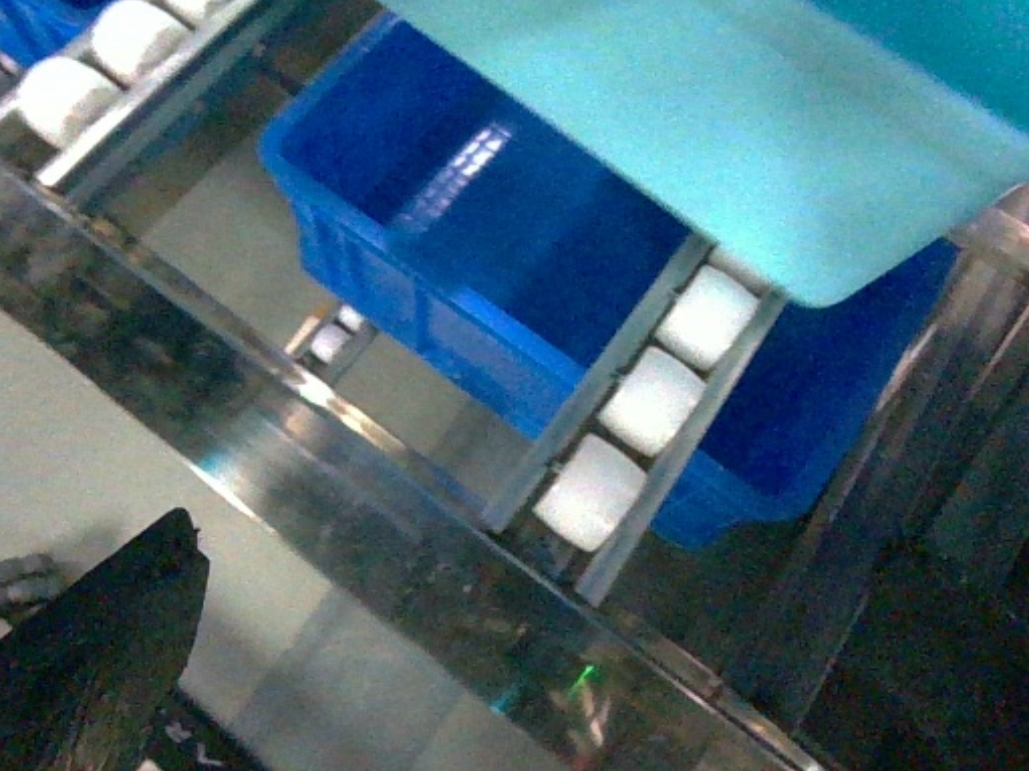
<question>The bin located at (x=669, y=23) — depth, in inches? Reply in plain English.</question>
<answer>In this image, the depth of the bin located at (x=669, y=23) is roughly 8.1 in.</answer>
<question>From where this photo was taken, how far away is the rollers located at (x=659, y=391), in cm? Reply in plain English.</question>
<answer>The distance between the lens and the rollers located at (x=659, y=391) is 25.5 cm.</answer>
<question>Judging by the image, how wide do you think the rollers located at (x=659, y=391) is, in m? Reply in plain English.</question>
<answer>The rollers located at (x=659, y=391) is roughly 0.044 m across.</answer>
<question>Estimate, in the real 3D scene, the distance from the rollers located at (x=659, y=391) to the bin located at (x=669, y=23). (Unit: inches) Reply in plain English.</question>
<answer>The direct distance between the rollers located at (x=659, y=391) and the bin located at (x=669, y=23) works out to 4.3 in.</answer>
